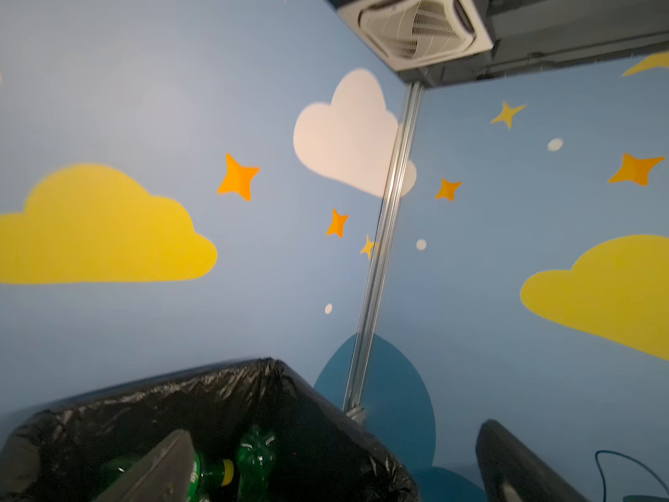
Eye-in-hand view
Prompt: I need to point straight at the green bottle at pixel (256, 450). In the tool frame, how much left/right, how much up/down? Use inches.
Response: left: 3.9in / down: 11.5in

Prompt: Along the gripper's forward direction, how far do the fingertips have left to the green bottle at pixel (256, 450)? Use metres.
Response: 0.186m

